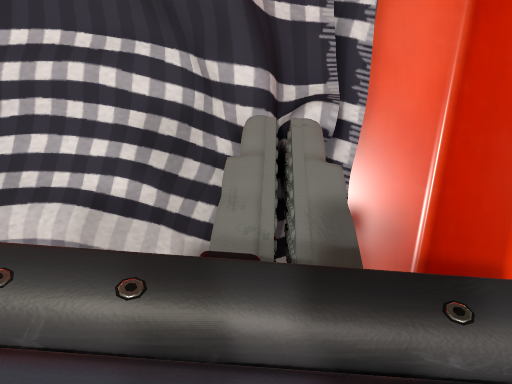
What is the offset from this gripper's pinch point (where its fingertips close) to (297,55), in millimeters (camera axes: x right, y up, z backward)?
(7, 35, -16)

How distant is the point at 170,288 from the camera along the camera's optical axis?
7.2 centimetres

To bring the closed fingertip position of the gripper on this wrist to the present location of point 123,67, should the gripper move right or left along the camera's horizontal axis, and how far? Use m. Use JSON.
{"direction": "left", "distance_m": 0.061}

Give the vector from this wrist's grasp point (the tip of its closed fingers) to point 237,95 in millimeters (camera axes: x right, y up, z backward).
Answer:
(-15, 17, -2)

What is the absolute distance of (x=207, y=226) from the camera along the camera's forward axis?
0.576 feet

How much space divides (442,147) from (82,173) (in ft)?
0.490

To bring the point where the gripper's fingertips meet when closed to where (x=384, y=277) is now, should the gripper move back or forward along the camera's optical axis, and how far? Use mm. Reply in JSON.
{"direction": "back", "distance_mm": 86}

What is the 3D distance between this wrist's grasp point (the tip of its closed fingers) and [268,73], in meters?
0.026

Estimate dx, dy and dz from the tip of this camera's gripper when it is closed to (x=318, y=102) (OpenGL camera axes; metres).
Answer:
(0.014, 0.015, -0.003)

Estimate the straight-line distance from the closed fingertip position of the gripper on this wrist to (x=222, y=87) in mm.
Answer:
30

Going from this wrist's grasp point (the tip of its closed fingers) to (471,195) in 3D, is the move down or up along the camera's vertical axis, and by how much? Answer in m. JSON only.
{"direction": "down", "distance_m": 0.019}

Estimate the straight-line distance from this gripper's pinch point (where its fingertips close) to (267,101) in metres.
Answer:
0.016

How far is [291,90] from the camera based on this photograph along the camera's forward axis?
17.7cm

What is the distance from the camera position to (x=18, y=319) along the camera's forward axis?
6.6cm

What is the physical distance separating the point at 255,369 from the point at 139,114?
14.4 centimetres

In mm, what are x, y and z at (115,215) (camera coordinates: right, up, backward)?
(-56, -9, -187)

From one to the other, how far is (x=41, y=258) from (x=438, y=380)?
0.207ft

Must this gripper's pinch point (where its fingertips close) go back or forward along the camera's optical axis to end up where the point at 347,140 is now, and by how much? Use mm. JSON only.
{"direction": "forward", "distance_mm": 28}

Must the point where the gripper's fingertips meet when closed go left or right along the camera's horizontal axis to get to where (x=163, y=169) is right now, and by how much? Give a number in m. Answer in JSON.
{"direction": "left", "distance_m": 0.045}

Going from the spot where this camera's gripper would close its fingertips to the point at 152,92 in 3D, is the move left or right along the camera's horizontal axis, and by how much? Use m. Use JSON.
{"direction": "left", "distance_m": 0.050}
